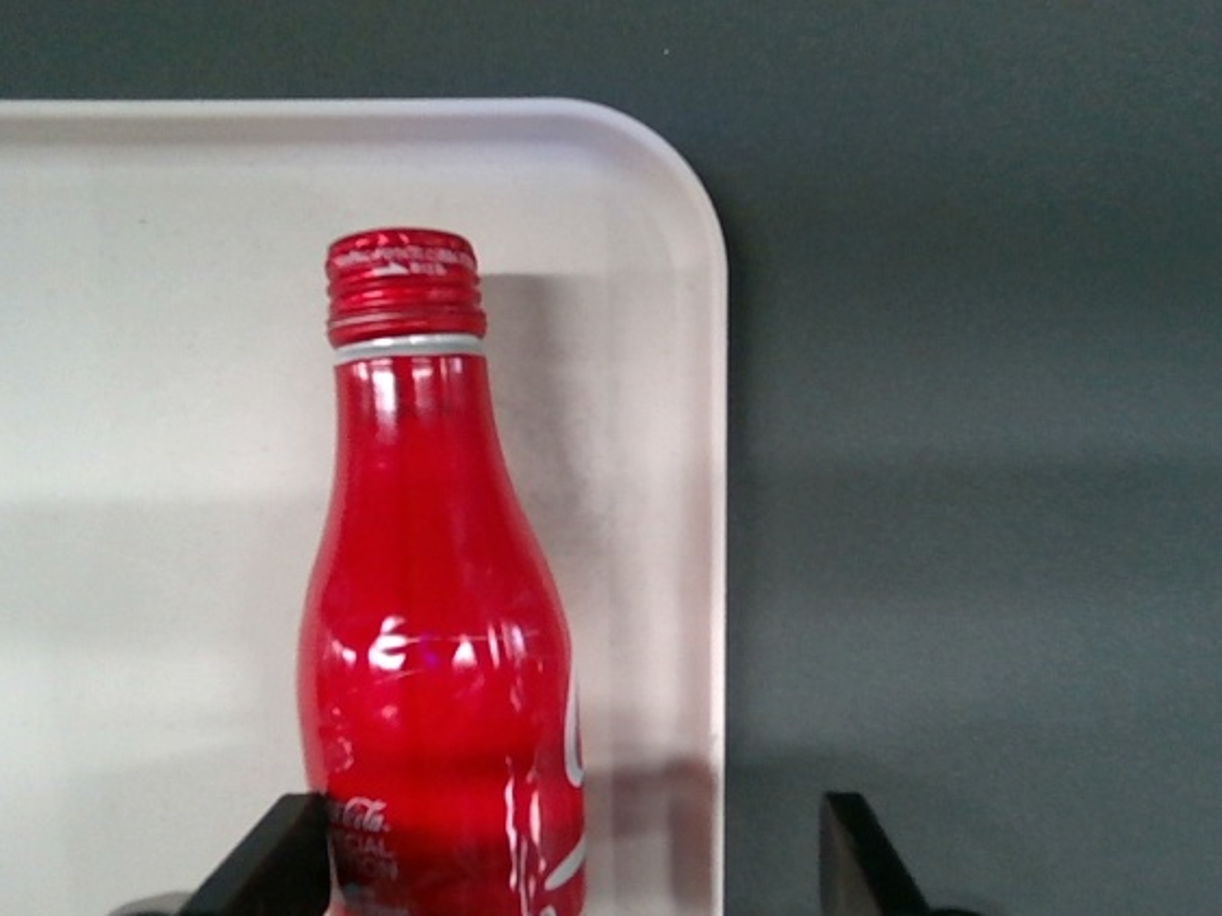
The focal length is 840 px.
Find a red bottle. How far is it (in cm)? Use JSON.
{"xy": [441, 719], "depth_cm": 13.4}
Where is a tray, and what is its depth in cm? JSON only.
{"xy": [129, 326], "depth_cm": 17.8}
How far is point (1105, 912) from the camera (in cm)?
20.4
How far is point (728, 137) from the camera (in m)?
0.179
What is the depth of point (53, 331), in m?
0.178
